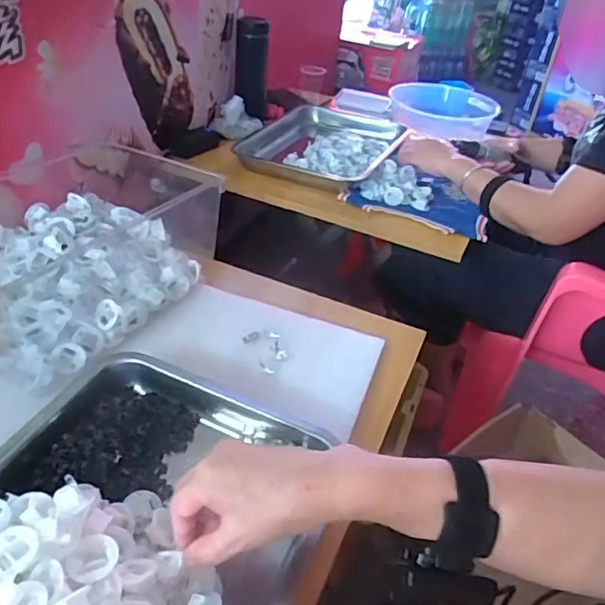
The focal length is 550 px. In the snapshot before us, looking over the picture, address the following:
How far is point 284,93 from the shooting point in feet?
4.398

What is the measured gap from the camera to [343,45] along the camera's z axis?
1518mm

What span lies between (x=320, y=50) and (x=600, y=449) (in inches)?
48.79

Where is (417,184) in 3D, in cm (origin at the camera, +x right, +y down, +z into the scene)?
(21.0, -21.7, 101.8)

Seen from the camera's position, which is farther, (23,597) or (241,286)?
(241,286)

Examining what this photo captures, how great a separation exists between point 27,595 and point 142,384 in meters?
0.244

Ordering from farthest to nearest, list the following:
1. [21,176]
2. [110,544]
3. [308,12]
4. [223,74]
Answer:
[308,12]
[223,74]
[21,176]
[110,544]

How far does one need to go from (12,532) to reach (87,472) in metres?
0.101

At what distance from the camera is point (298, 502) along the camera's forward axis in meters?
0.371

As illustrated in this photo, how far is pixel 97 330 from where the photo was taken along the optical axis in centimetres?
61.5

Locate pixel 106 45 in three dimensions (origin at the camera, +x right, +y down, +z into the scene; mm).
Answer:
(-312, -409, 854)

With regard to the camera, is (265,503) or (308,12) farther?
(308,12)

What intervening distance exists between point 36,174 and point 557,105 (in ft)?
7.195

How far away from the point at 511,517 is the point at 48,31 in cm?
81.5

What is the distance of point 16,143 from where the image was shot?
2.524 feet

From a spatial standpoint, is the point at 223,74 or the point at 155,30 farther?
the point at 223,74

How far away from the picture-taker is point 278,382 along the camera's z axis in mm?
616

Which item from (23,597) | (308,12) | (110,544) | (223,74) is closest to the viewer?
(23,597)

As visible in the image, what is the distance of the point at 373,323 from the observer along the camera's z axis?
0.724 metres

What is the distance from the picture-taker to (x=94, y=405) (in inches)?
21.26

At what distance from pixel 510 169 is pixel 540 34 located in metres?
1.558

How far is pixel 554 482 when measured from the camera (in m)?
0.401

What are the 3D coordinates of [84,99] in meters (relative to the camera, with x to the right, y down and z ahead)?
(-0.346, -0.323, 0.852)
